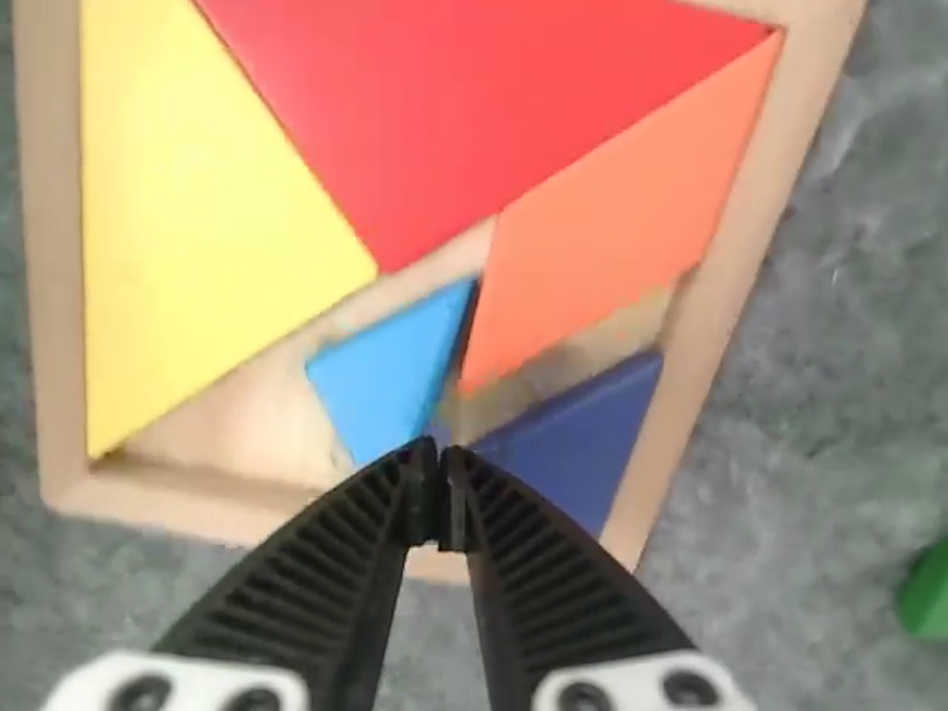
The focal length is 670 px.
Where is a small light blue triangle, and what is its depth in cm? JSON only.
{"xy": [387, 372], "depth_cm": 12.6}
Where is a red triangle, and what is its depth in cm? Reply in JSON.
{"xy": [461, 104], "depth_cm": 11.1}
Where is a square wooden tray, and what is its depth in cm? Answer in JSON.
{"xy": [708, 307], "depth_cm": 12.4}
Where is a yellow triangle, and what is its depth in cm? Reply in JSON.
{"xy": [194, 222], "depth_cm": 11.9}
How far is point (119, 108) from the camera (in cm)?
11.2
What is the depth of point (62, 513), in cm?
15.3
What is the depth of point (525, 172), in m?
0.114
